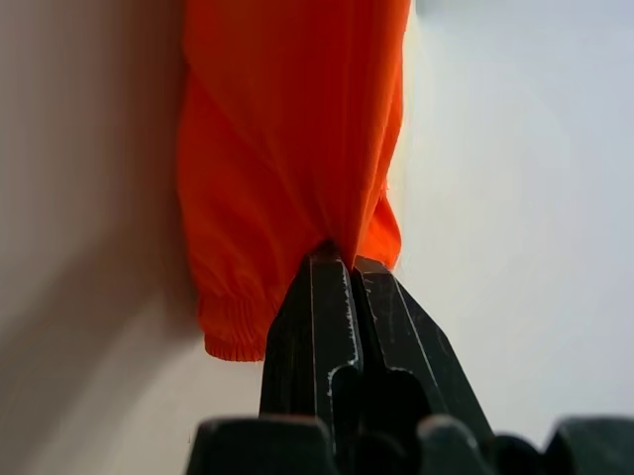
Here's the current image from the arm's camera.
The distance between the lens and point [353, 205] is 8 cm.
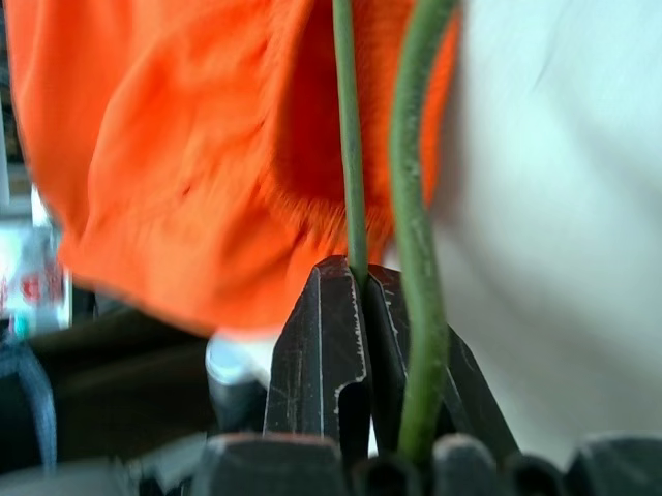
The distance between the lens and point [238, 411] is 42 cm.
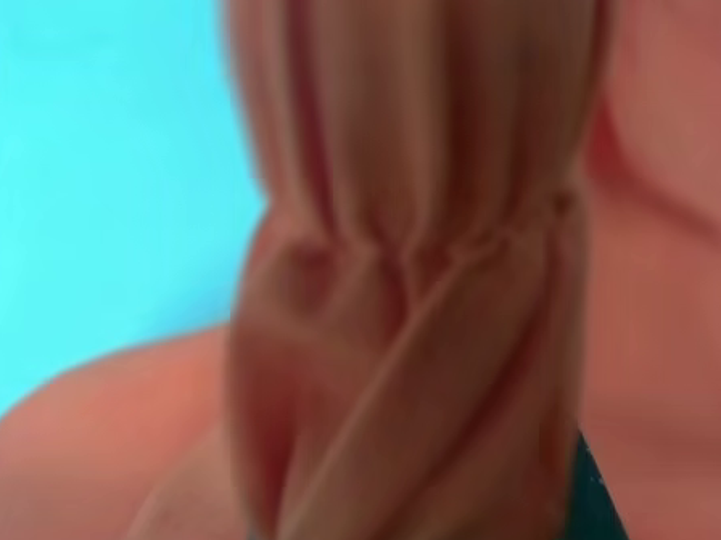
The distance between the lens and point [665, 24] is 19 cm.
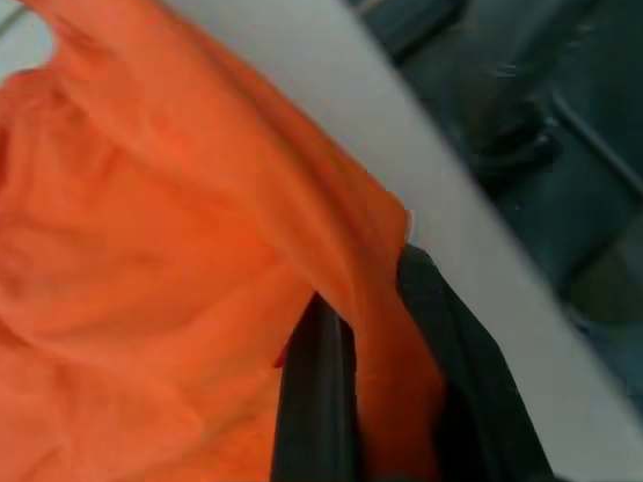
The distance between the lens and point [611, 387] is 14 cm.
